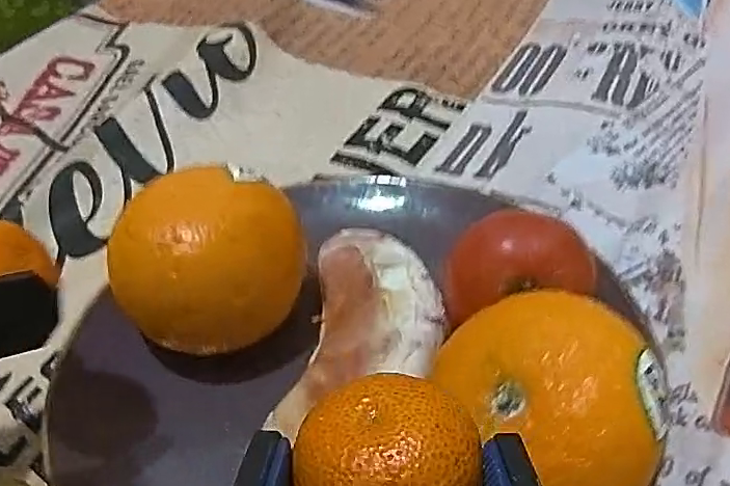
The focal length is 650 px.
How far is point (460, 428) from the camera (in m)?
0.114
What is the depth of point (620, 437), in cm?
13.3
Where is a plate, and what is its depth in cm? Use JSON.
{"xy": [152, 431], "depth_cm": 19.5}
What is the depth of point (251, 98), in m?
0.344
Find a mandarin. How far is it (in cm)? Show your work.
Location: (387, 467)
Edges: (294, 467), (481, 467)
Size in the image = 481 - 294 = 187 px
Real size: about 3.3 cm
Depth = focal length * real size / size in the image = 650 * 3.3 / 187 = 11.5 cm
